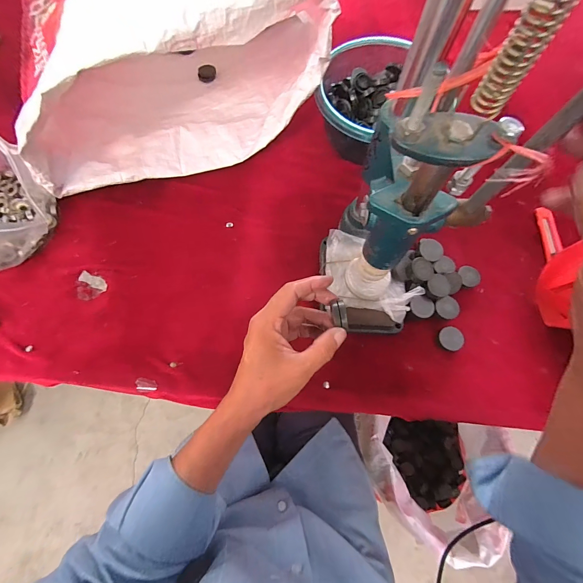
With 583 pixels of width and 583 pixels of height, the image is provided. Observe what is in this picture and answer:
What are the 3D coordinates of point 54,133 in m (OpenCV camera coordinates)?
(-0.389, -0.259, 0.493)

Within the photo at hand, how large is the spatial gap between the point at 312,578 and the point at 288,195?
47.9 centimetres

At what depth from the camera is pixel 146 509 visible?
0.883 ft

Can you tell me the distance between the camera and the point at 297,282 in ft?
0.959

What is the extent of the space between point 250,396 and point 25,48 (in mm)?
722

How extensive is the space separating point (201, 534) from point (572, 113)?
1.435ft

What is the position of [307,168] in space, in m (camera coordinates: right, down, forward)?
(0.026, -0.203, 0.497)

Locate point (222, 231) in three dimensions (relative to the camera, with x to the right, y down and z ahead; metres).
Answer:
(-0.109, -0.095, 0.476)

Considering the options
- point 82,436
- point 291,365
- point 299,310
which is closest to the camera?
point 291,365

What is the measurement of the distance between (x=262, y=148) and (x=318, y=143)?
9.7cm

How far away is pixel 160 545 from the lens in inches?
10.39

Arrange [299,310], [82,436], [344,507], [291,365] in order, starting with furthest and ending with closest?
[82,436] > [344,507] > [299,310] > [291,365]

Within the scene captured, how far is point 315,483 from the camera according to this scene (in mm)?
452

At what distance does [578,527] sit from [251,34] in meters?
0.598

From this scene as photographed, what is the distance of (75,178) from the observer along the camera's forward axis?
46.1 cm

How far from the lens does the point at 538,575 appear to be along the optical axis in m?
0.242

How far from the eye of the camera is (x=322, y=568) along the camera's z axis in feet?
1.031

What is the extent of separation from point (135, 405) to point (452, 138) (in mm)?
1192

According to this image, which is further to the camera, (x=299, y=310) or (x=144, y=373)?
(x=144, y=373)

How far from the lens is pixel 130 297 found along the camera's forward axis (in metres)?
0.437

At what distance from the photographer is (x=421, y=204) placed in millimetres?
237

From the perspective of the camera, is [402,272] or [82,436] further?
[82,436]

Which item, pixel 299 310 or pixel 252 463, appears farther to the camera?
pixel 252 463
